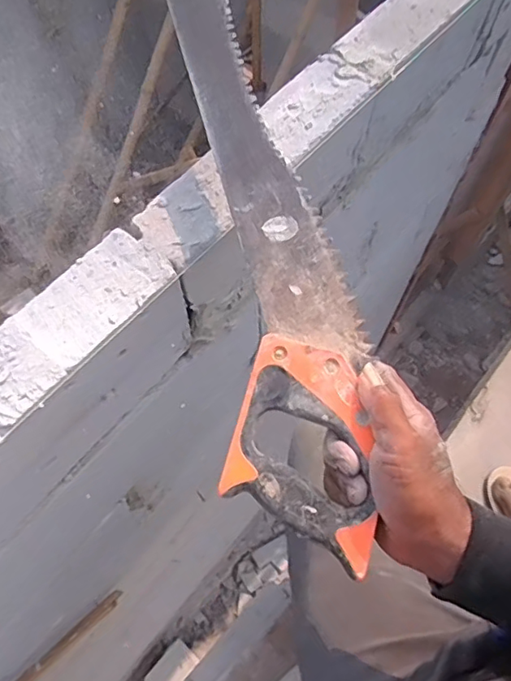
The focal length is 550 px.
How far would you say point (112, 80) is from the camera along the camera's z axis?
245.2 cm

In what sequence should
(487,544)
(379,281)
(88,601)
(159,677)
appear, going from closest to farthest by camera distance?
1. (487,544)
2. (88,601)
3. (379,281)
4. (159,677)

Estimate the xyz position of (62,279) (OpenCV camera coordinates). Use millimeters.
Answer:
(-168, -54, 478)

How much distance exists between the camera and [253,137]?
1.475 ft

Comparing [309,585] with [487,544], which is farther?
[309,585]

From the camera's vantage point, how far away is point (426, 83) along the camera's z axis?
696mm

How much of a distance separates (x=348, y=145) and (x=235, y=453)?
0.412 m

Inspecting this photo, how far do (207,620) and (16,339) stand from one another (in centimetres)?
245.9

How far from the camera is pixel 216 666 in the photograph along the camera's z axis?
719 millimetres

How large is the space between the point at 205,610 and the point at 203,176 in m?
2.476

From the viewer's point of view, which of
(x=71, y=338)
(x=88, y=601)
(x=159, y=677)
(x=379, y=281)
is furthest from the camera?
(x=159, y=677)

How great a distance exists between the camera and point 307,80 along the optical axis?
0.560m

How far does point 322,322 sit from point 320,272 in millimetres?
40

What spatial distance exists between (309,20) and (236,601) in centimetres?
248.4

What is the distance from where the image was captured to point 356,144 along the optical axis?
64.5 cm

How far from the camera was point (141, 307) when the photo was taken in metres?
0.468

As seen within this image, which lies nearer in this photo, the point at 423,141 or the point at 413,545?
the point at 413,545

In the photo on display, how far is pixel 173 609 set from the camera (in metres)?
2.499

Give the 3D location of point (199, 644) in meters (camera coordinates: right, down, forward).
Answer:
(-0.250, 1.354, 2.500)

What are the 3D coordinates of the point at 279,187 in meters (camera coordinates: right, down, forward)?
(0.020, -0.125, 0.439)

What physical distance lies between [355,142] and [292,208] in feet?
0.847

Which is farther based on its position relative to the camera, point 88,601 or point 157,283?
point 88,601

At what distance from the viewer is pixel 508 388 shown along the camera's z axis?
3.155 feet
